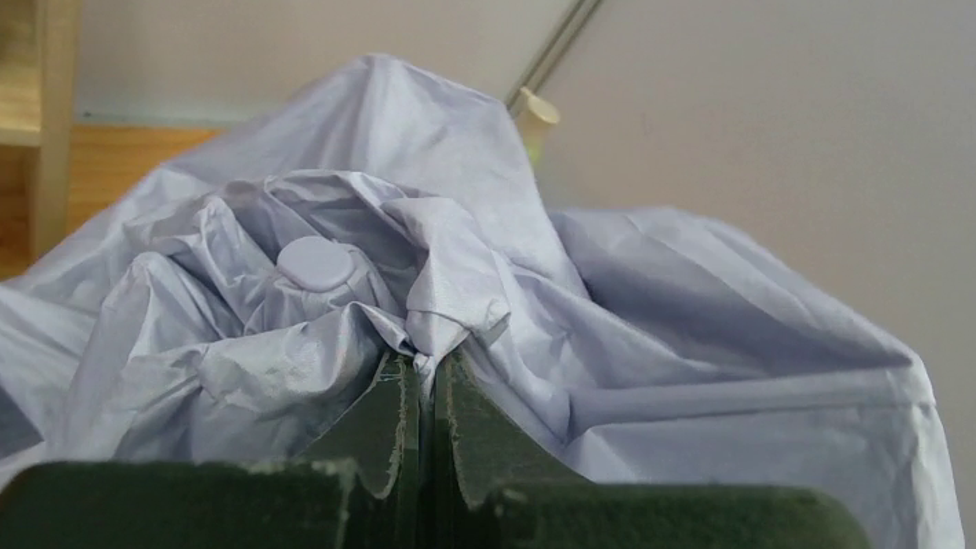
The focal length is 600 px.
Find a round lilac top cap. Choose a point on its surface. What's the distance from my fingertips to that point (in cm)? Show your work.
Where the fingertips would meet: at (429, 350), depth ≈ 14.9 cm
Round lilac top cap: at (315, 264), depth ≈ 14.7 cm
Ahead = object depth − fingertip depth = 14.7 − 14.9 = -0.2 cm
Right of the fingertips ≈ -2.8 cm
Down from the fingertips ≈ -2.1 cm
Total distance = √(ahead² + right² + down²) = √((-0.2)² + (-2.8)² + (-2.1)²) = 3.5 cm
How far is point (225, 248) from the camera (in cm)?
16.1
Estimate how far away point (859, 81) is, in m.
0.635
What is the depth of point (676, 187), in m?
0.816
